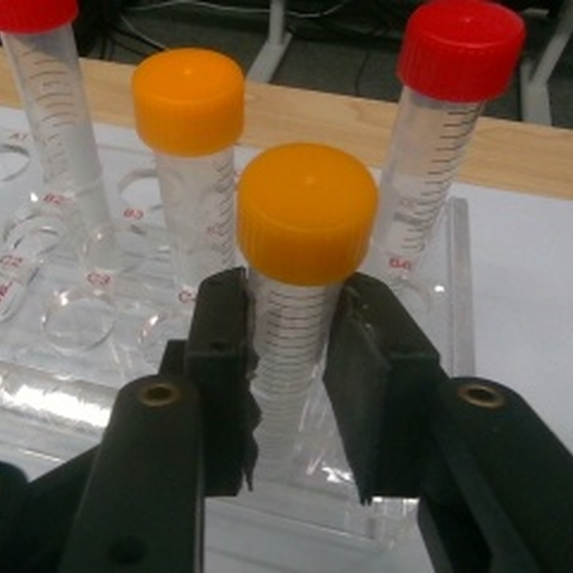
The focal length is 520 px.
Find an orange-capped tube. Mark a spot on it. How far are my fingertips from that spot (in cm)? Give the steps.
Where the fingertips would meet: at (278, 316), depth ≈ 11.2 cm
Orange-capped tube: at (187, 79), depth ≈ 9.2 cm
Ahead = object depth − fingertip depth = 9.2 − 11.2 = -2.0 cm
Right of the fingertips ≈ -1.8 cm
Down from the fingertips ≈ -4.3 cm
Total distance = √(ahead² + right² + down²) = √((-2.0)² + (-1.8)² + (-4.3)²) = 5.1 cm
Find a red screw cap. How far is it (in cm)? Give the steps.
Pixel: (461, 46)
Edges: (402, 51), (519, 51)
Apparent span = 519 − 402 = 117 px
Physical span ≈ 2.0 cm
Distance from the camera = focal length × physical span ÷ apparent span = 520 × 2.0 ÷ 117 = 8.9 cm
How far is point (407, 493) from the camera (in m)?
0.079
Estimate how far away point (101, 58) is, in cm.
155.0
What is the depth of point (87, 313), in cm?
12.6
